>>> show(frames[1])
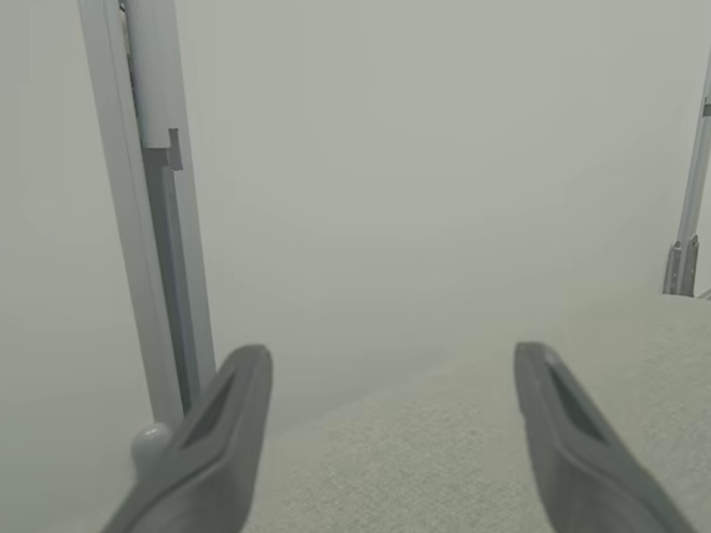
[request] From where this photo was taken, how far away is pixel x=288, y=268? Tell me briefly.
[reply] Somewhere near 65 cm.
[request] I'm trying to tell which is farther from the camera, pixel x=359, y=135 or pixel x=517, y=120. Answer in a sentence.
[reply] The more distant is pixel x=517, y=120.
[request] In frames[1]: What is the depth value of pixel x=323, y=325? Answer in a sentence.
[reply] It's 69 cm away.
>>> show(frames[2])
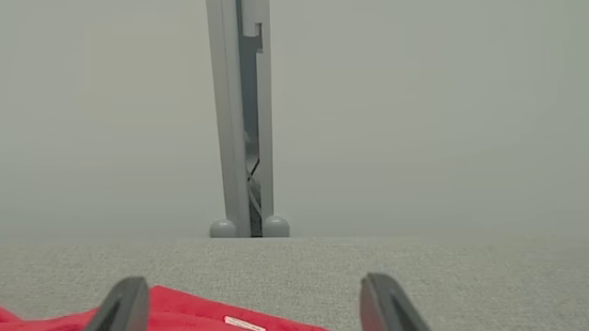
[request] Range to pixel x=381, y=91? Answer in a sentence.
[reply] I'd say 71 cm.
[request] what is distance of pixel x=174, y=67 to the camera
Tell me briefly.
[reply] Estimated at 69 cm.
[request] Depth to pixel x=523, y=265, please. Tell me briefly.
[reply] Close to 42 cm.
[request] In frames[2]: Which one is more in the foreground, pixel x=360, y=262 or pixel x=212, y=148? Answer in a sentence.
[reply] Pixel x=360, y=262 is nearer.
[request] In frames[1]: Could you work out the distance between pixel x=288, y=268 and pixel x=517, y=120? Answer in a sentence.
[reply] The distance is about 38 cm.
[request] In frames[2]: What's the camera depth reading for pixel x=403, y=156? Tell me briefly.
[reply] 74 cm, roughly.
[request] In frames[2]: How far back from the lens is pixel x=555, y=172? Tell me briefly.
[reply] 75 cm.
